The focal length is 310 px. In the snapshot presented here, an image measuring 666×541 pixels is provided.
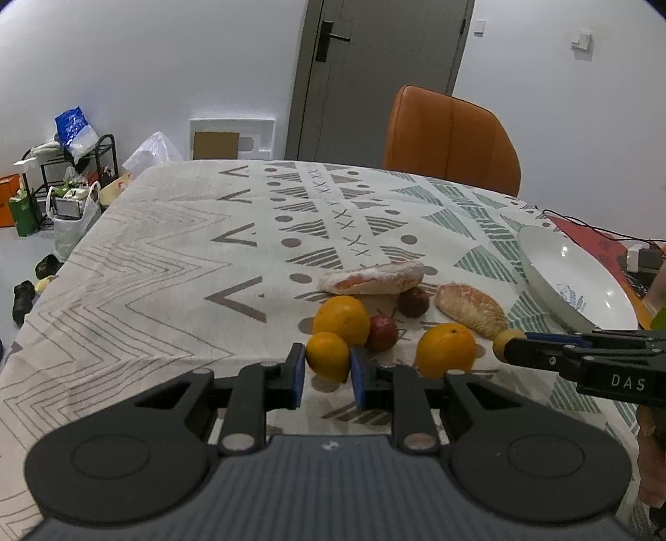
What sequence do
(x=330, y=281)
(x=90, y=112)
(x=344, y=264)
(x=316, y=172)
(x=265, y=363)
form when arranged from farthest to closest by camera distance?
1. (x=90, y=112)
2. (x=316, y=172)
3. (x=344, y=264)
4. (x=330, y=281)
5. (x=265, y=363)

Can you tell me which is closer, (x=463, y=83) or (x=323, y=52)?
(x=323, y=52)

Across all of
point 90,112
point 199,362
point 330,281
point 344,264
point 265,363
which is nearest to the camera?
point 265,363

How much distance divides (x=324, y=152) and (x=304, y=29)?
2.317 feet

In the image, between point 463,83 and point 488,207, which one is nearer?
point 488,207

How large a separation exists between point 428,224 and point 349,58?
1.414 meters

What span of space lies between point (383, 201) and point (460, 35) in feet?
5.445

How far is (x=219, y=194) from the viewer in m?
0.342

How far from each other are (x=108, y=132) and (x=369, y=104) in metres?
1.462

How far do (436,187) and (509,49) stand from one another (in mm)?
1228

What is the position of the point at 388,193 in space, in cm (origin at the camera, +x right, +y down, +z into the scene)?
(8.1, -11.6, 41.0)

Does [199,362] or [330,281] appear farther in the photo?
[330,281]

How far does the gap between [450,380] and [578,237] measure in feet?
2.166

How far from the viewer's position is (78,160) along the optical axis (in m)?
1.138

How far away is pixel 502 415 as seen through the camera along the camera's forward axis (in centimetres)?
6.3

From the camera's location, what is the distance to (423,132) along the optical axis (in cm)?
68.0

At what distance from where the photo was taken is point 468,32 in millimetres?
1191

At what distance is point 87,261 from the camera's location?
21.7 centimetres

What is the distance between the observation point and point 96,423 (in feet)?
0.175

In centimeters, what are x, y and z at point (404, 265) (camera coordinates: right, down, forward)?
(5.7, -0.9, 22.8)

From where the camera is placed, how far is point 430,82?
1.414 metres

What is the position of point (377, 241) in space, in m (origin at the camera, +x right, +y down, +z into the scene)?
(0.049, -0.037, 0.308)

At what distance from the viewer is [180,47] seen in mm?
1082
